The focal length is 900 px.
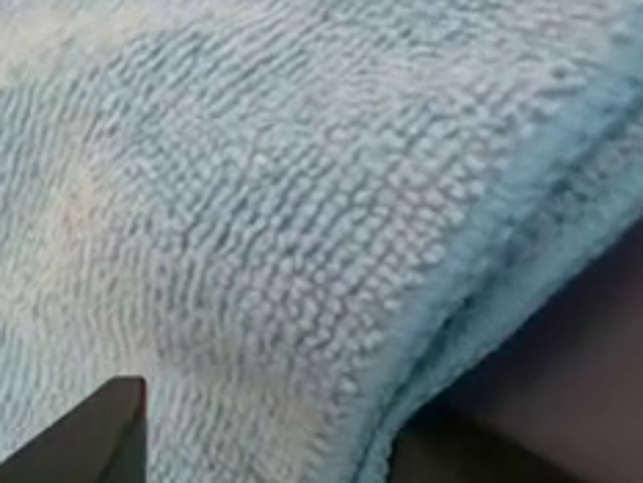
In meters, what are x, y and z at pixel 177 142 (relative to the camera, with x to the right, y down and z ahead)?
(-0.019, -0.013, 0.113)

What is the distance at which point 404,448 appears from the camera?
0.09 metres

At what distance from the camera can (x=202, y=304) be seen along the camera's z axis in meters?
0.11

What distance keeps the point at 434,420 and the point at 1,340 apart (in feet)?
0.23

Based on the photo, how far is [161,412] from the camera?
0.12 m

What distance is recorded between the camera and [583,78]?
0.09 m

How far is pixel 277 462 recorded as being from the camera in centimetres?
10.7

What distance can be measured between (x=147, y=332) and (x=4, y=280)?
0.03 meters

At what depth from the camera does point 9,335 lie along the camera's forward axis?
13.1 centimetres

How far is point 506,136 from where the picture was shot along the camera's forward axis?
0.09 meters

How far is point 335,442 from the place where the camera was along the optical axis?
0.337 feet

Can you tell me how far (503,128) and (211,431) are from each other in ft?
0.17

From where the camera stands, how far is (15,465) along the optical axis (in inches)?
2.93

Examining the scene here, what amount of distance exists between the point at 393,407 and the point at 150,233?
38mm

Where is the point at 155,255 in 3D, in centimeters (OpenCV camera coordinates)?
(-2.1, 0.2, 11.1)

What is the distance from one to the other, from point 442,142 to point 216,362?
3.8 centimetres

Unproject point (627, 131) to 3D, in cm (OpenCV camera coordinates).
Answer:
(3.0, -1.1, 9.7)
